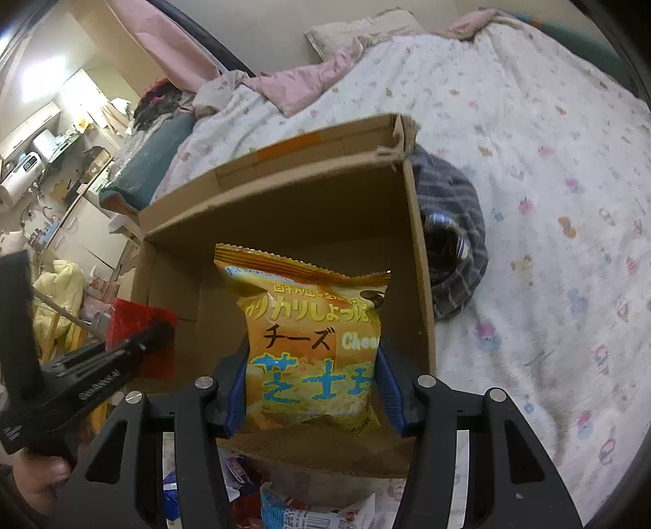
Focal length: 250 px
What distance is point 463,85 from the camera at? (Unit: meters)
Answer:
The depth is 0.34 meters.
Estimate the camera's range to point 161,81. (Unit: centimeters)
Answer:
Depth: 69 centimeters.
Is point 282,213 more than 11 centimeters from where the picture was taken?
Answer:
yes
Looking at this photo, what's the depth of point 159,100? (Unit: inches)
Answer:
Point 159,100 sits about 25 inches away.
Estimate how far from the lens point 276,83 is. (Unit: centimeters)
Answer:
Around 63 centimeters.
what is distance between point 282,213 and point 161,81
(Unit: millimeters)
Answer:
About 1107 millimeters.
